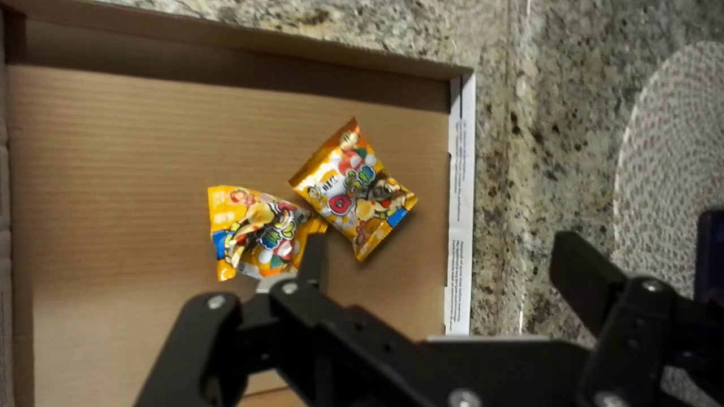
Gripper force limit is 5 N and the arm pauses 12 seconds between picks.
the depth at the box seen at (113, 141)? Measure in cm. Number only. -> 32.2
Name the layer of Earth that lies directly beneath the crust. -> The mantle
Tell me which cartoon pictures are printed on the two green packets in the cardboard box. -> The packets are orange and yellow, not green
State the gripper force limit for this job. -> 5 N
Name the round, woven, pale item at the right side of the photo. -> A placemat
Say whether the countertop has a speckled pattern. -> Yes, it's speckled
